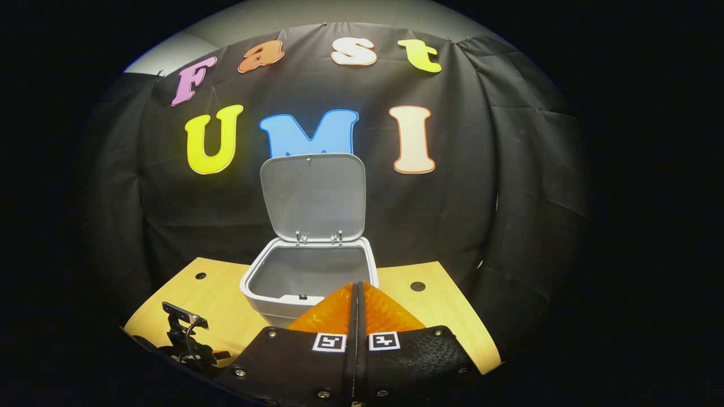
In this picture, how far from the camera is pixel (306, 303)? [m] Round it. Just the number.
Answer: 0.19
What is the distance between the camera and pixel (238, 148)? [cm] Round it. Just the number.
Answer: 52
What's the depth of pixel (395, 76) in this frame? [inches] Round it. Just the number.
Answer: 20
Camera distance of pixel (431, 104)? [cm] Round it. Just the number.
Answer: 56
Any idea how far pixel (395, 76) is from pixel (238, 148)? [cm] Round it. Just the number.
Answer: 67
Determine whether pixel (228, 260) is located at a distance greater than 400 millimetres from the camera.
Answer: Yes
